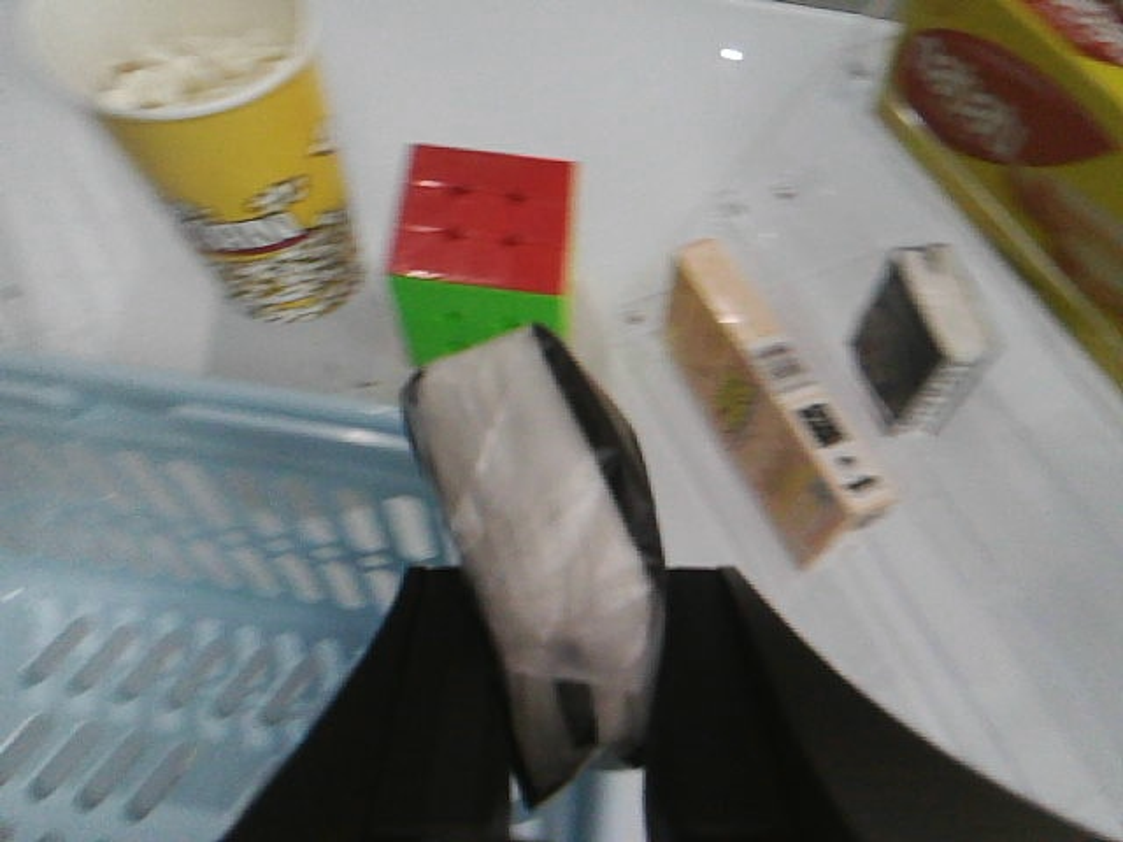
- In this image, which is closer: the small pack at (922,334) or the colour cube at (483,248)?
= colour cube
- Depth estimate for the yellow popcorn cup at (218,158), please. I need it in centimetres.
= 36.8
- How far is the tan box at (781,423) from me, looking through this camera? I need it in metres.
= 0.397
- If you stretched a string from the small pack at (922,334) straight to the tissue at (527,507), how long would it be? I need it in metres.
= 0.305
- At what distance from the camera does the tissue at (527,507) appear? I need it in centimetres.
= 9.4
